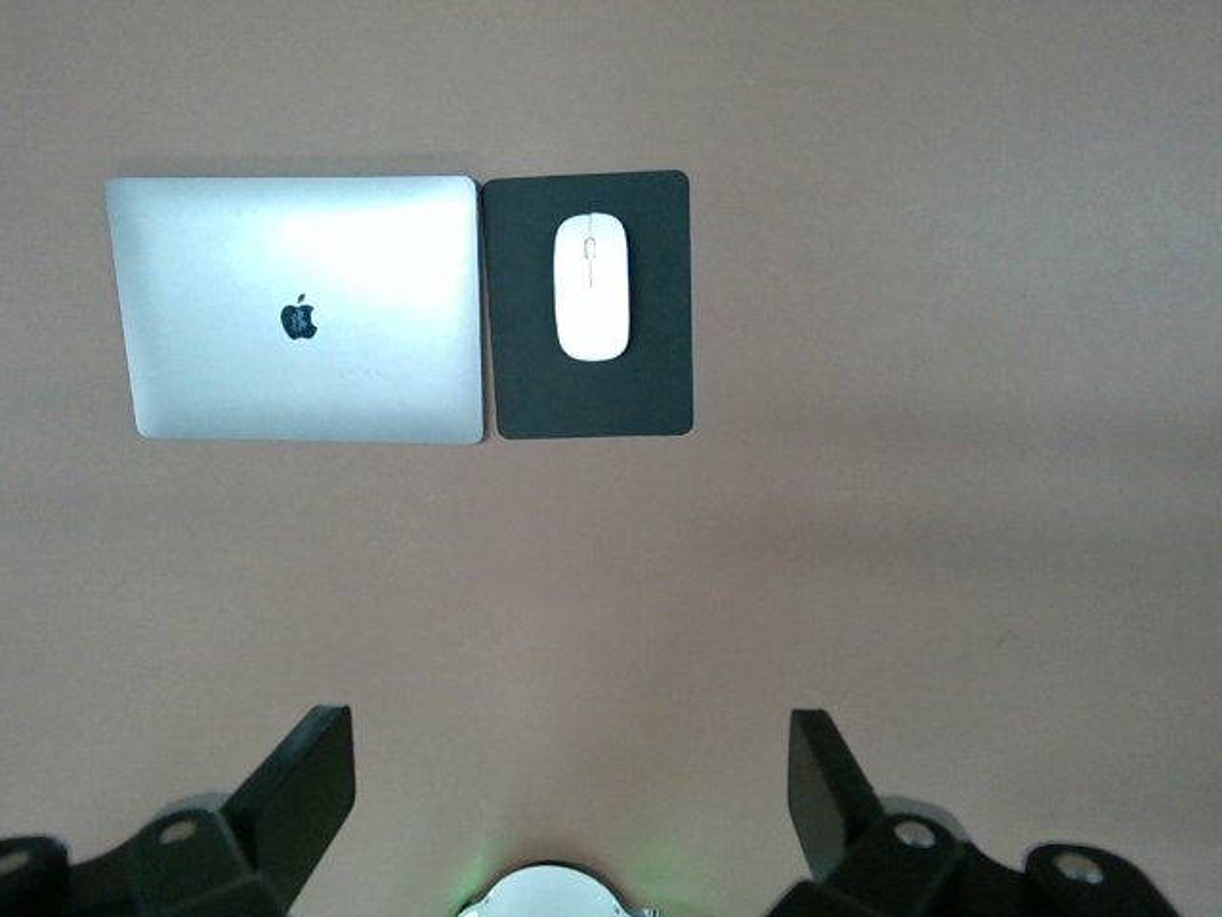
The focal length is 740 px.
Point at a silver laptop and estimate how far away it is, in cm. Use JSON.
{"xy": [294, 306], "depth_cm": 60.5}
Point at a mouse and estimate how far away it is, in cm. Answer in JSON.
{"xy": [592, 239], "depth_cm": 58.2}
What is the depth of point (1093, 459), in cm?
60.5
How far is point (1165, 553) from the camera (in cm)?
61.9
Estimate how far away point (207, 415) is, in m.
0.63
